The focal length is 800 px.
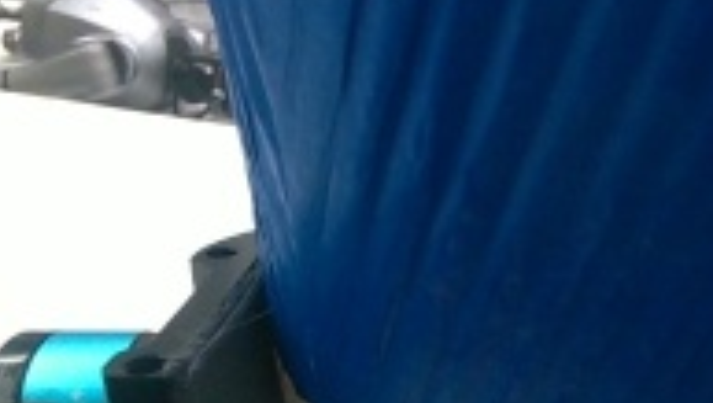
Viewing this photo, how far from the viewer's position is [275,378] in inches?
3.50

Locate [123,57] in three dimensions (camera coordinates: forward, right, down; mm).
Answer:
(1858, -495, -308)

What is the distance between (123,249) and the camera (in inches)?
16.07

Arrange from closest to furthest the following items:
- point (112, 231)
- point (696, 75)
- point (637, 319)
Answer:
point (696, 75)
point (637, 319)
point (112, 231)

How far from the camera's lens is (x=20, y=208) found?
435 mm

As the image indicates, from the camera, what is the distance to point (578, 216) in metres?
0.062

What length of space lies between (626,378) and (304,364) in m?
0.030

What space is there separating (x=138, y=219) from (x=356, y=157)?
0.387 meters

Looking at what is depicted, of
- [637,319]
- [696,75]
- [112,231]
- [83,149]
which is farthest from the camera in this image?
[83,149]

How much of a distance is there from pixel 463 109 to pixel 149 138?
49.7 centimetres

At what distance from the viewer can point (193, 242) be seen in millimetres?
418

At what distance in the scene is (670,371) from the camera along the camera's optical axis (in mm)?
60

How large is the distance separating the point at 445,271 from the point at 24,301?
1.095 ft

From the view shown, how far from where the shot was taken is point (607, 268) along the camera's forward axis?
0.211ft

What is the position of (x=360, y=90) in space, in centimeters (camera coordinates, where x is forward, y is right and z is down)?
(5.3, 0.0, -0.7)

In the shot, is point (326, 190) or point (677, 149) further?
point (326, 190)

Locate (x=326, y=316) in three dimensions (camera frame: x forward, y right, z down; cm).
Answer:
(6.9, -0.2, 1.0)

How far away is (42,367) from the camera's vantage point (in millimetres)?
84

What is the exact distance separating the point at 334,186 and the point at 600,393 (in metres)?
0.031

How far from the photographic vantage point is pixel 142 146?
515 millimetres

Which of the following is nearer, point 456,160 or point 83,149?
point 456,160

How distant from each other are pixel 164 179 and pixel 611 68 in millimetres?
450

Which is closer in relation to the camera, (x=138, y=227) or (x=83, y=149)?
(x=138, y=227)
